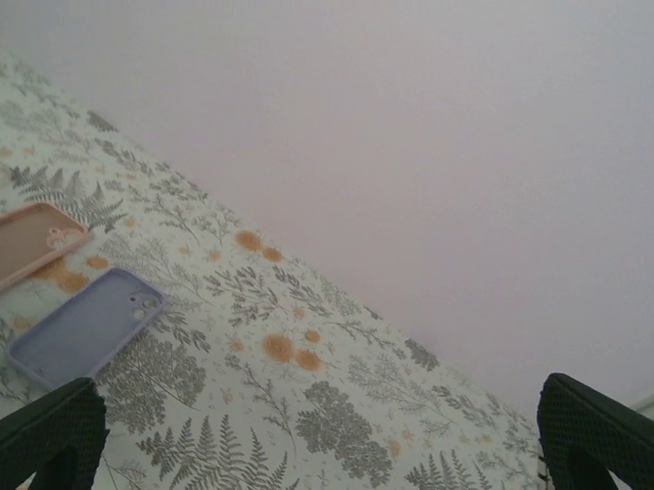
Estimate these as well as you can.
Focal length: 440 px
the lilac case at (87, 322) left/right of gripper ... left
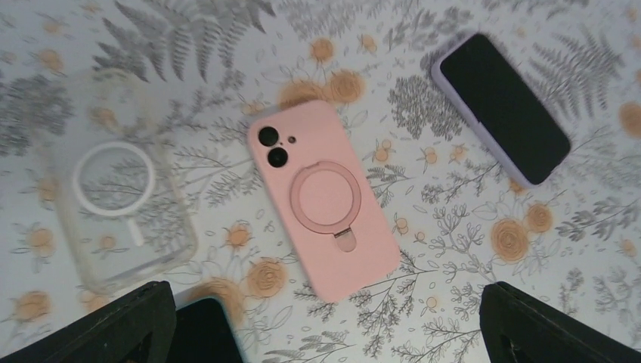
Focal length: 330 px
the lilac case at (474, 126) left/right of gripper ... right
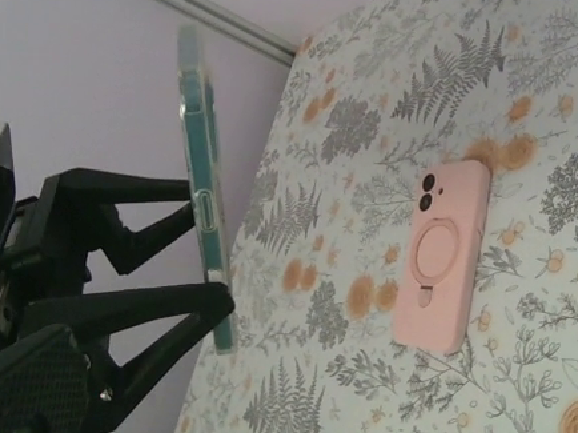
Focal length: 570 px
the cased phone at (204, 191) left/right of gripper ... left
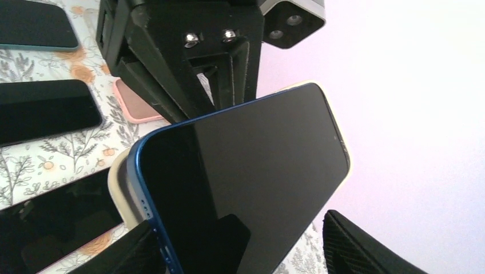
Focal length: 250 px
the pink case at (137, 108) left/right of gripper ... left
